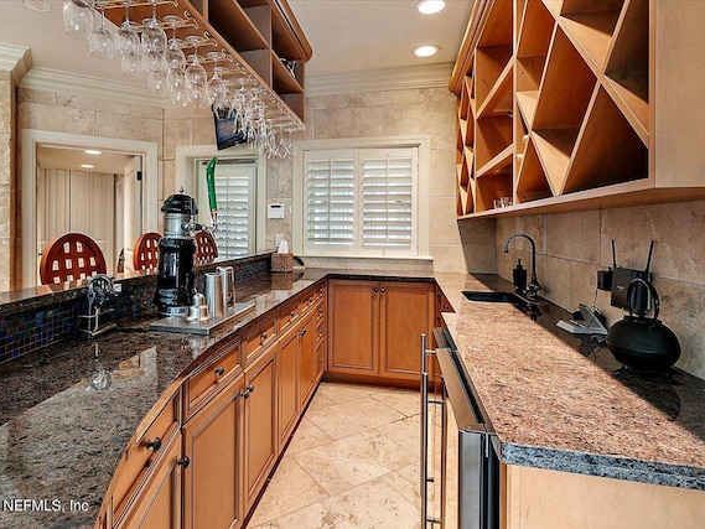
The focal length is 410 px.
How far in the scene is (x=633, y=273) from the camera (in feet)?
4.37

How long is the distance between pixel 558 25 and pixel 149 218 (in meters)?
4.13

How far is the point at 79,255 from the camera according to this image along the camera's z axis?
2.33m

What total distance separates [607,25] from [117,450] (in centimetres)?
149

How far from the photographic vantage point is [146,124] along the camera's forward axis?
422 centimetres

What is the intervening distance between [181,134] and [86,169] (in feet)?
10.1

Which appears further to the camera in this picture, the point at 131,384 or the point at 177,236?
the point at 177,236

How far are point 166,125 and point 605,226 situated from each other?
417 cm

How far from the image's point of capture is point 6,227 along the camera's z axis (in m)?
3.37

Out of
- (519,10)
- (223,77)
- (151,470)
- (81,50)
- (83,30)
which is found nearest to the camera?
(151,470)

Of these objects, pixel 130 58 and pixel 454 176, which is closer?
pixel 130 58

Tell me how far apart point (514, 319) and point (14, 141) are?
428cm

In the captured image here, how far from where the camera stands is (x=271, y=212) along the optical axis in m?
4.07

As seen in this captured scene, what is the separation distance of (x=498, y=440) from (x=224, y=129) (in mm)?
3883

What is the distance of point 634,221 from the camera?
1.40 metres

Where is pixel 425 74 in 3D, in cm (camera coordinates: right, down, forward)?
(65, -168, 367)

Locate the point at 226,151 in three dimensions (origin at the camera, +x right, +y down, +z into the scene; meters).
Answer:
(-1.29, -1.15, 4.19)

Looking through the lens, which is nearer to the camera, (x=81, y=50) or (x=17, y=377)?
(x=17, y=377)

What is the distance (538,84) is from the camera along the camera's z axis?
1.67 meters

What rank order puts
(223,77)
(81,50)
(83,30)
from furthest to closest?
(81,50), (223,77), (83,30)

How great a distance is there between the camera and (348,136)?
387 cm

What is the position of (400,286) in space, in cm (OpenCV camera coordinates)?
(39, 18, 337)

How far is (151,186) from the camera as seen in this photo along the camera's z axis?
4.27 metres
